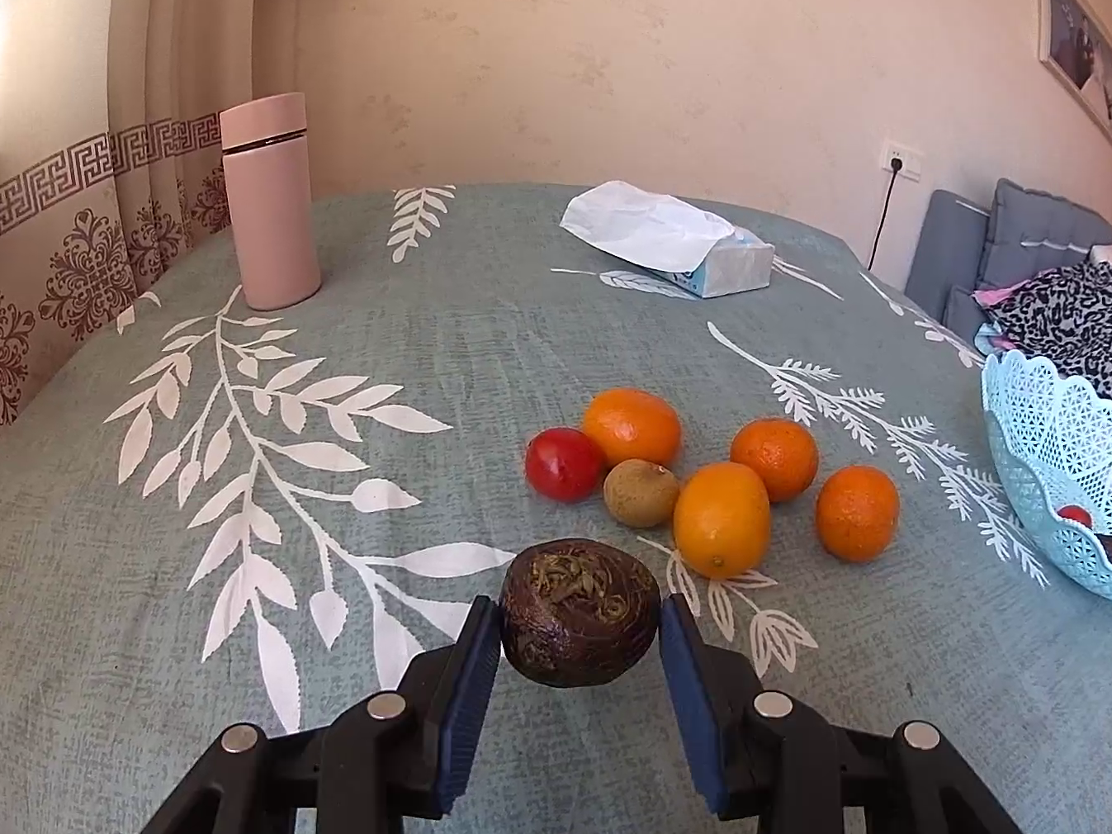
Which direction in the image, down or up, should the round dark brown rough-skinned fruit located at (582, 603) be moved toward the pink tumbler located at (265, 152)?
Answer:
up
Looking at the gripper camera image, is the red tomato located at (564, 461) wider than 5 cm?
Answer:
no
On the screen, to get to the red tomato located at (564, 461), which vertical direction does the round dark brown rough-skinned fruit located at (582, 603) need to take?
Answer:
up
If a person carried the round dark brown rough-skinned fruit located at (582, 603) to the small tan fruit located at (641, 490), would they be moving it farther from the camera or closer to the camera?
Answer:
farther
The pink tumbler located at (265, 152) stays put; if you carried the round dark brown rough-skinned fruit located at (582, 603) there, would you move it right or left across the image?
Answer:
left
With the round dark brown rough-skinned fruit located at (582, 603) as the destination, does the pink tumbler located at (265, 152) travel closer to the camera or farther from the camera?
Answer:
closer
